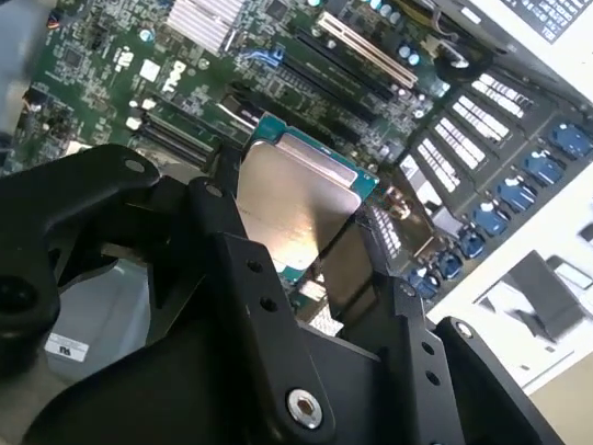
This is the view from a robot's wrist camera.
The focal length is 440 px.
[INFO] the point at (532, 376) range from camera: 58.3 centimetres.
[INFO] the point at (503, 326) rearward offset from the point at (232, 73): 19.6 centimetres.
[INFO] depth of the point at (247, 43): 31.8 centimetres.
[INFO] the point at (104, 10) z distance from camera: 30.2 centimetres.
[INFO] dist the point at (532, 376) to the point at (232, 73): 54.1 centimetres.
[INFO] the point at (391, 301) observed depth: 11.1 centimetres.
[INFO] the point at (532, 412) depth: 9.6 centimetres.
